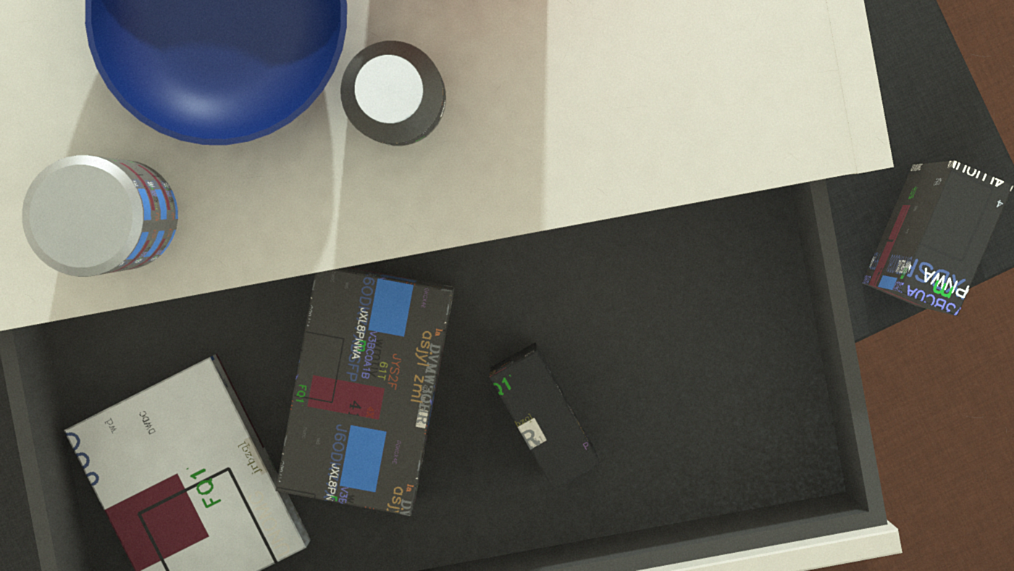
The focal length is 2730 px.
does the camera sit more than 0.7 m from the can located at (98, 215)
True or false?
true
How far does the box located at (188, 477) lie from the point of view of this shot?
around 1.43 m
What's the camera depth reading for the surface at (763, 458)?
around 1.46 m
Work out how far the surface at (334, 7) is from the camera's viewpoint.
around 1.30 m
